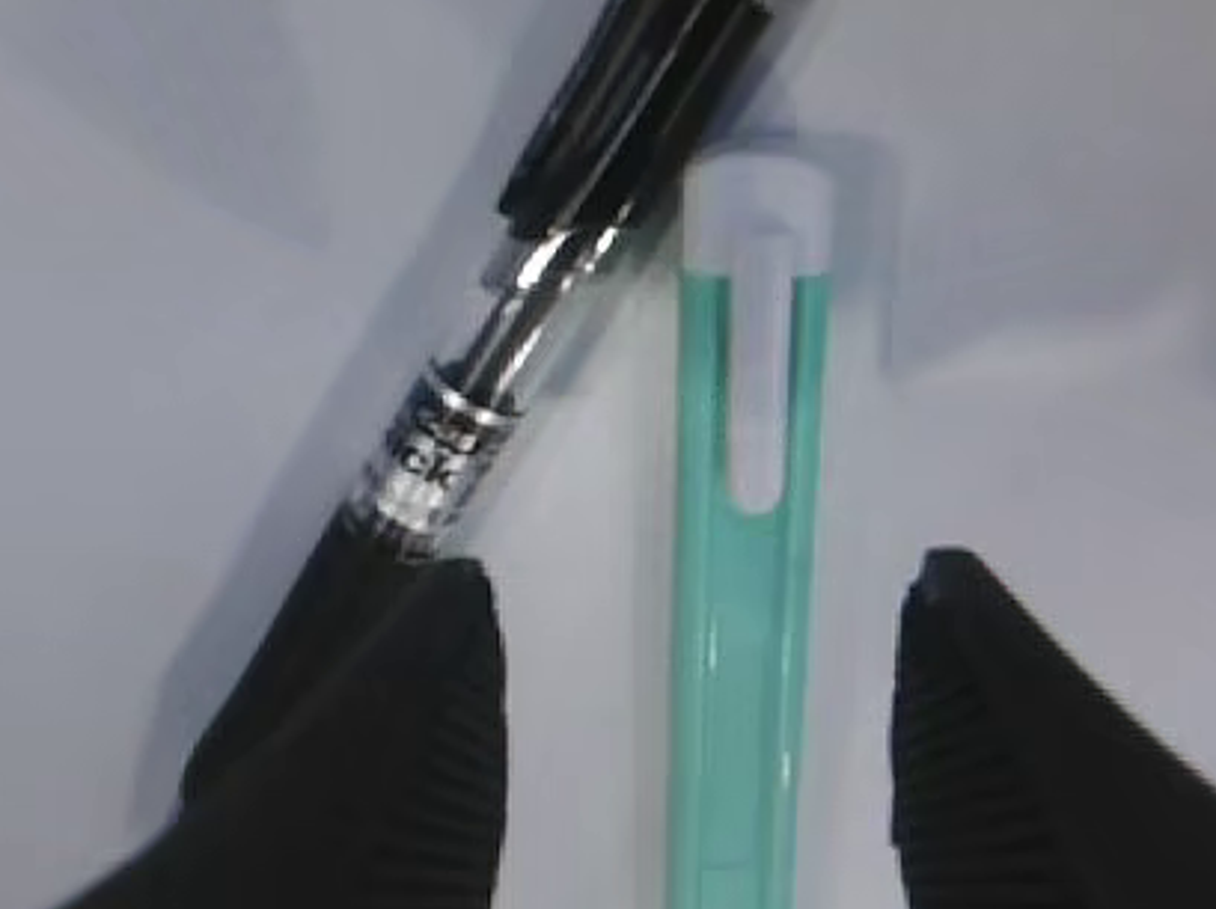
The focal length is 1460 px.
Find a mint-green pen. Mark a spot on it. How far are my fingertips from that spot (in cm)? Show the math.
Where the fingertips would meet: pixel (692, 598), depth: about 12.1 cm
Mint-green pen: pixel (756, 206), depth: about 14.2 cm
Ahead = object depth - fingertip depth = 14.2 - 12.1 = 2.1 cm
Right of the fingertips: about 0.6 cm
Down from the fingertips: about -3.4 cm
Total distance = sqrt(ahead^2 + right^2 + down^2) = sqrt(2.1^2 + 0.6^2 + (-3.4)^2) = 4.0 cm
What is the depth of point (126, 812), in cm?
17.0
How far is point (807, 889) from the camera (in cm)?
17.9
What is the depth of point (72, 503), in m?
0.158
